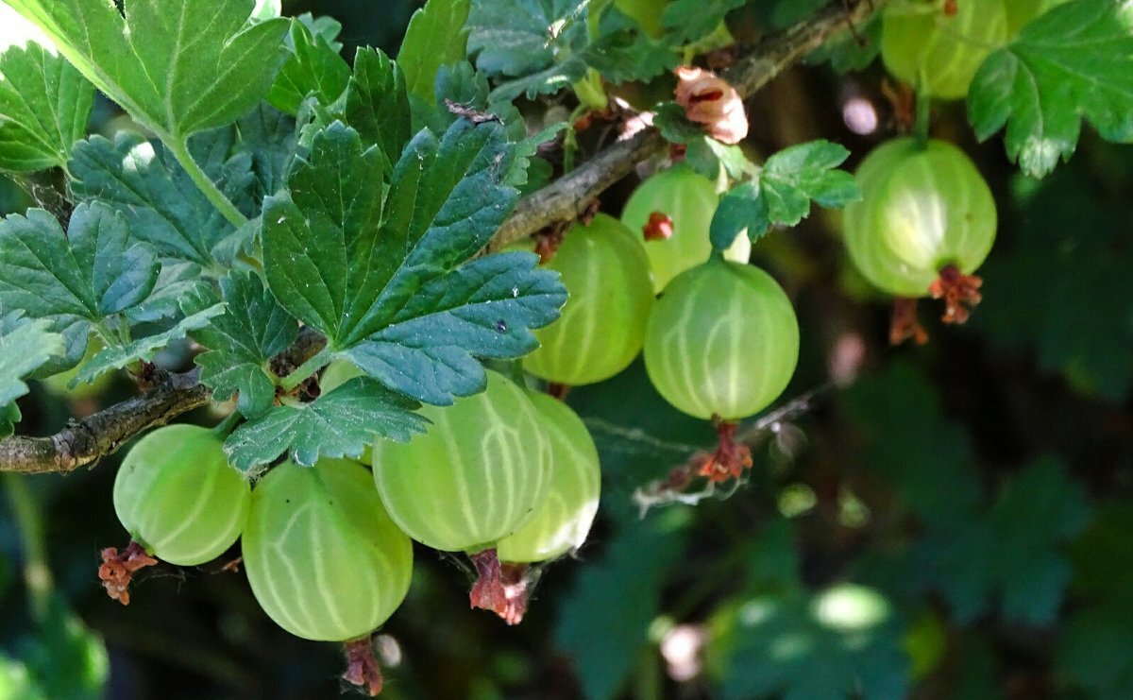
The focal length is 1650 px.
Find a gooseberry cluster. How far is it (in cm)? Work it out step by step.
Pixel: (368, 513)
Opposite edges: (103, 554), (600, 486)
Size in pixels = sqrt((600 - 103)**2 + (554 - 486)**2) = 502 px
Actual size ~ 5.5 cm
Distance from the camera = focal length * actual size / size in pixels = 1650 * 5.5 / 502 = 18.1 cm
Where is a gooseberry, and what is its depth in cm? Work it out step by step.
Pixel: (468, 471)
Opposite edges: (396, 521), (538, 419)
Size in pixels = sqrt((538 - 396)**2 + (521 - 419)**2) = 175 px
Actual size ~ 1.9 cm
Distance from the camera = focal length * actual size / size in pixels = 1650 * 1.9 / 175 = 17.9 cm
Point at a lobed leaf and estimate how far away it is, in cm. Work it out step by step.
Pixel: (327, 427)
Opposite edges: (225, 450), (419, 404)
Size in pixels = sqrt((419 - 225)**2 + (450 - 404)**2) = 199 px
Actual size ~ 2.0 cm
Distance from the camera = focal length * actual size / size in pixels = 1650 * 2.0 / 199 = 16.6 cm
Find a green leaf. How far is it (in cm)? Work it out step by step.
Pixel: (407, 256)
Opposite edges: (291, 175), (533, 345)
Size in pixels = sqrt((533 - 291)**2 + (345 - 175)**2) = 296 px
Actual size ~ 3.2 cm
Distance from the camera = focal length * actual size / size in pixels = 1650 * 3.2 / 296 = 17.8 cm
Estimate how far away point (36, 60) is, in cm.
19.1
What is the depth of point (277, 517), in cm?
18.2
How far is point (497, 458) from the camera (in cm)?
17.8
